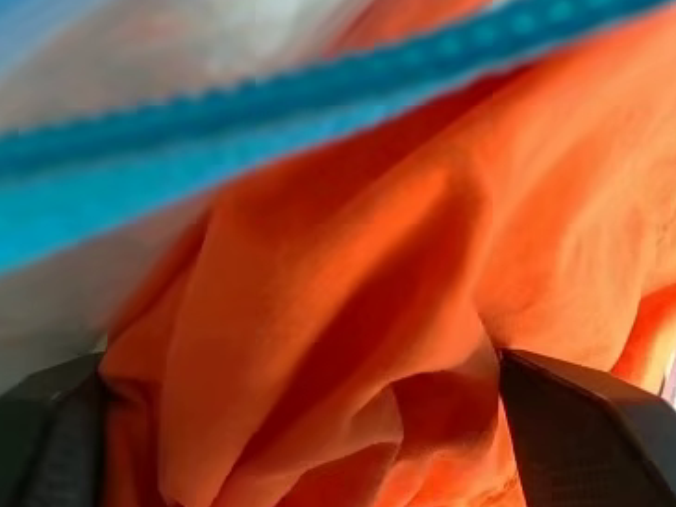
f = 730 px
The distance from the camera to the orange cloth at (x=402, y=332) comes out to 8 cm.
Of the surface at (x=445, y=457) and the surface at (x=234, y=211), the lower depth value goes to the surface at (x=234, y=211).
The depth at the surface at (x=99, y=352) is 9 cm.
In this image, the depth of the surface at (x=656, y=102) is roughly 11 cm.
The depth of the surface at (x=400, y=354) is 8 cm.
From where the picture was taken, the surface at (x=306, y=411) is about 8 cm away.
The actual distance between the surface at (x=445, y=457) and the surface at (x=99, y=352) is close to 5 cm.
